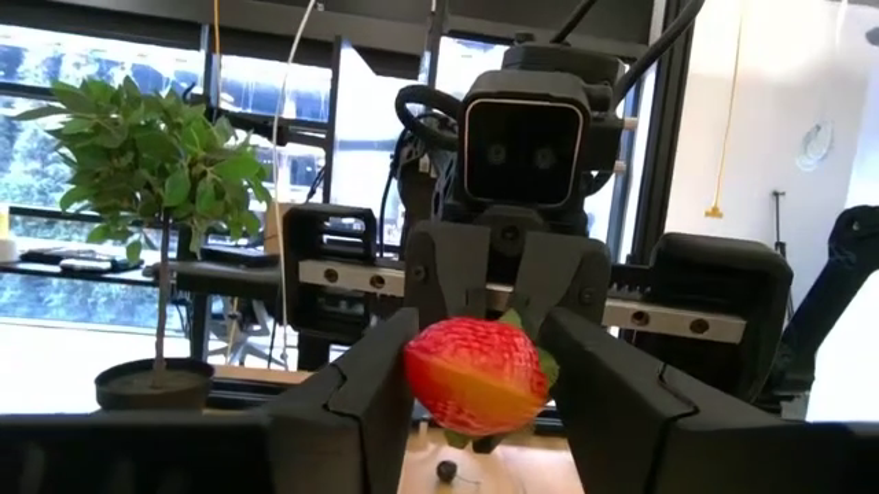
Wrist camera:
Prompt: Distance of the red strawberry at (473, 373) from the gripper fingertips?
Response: approx. 3.4cm

